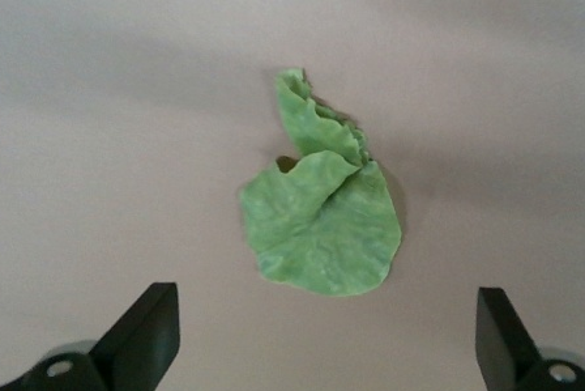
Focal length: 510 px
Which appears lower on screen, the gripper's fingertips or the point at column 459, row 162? The gripper's fingertips.
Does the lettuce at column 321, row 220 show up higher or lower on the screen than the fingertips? Higher.
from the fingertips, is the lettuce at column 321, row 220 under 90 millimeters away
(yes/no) No.
